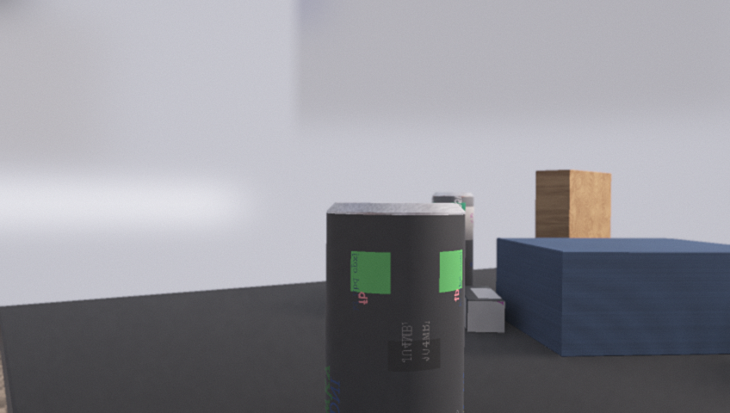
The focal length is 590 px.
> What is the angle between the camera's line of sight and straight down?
89°
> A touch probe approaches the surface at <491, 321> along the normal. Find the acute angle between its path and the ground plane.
0°
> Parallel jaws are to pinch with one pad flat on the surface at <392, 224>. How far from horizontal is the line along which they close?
0°
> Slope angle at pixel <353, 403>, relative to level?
90°
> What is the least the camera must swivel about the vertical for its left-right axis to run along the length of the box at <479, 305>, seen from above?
87°
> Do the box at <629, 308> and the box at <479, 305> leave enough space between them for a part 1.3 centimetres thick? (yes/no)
No
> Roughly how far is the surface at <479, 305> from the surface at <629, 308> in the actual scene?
13.2 centimetres
